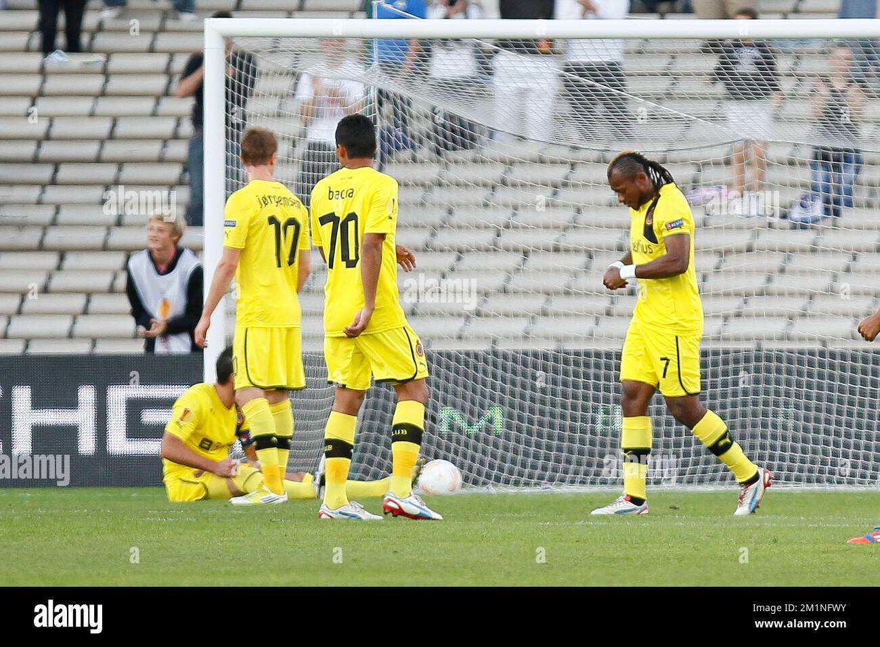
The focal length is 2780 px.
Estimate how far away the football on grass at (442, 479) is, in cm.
1615.6
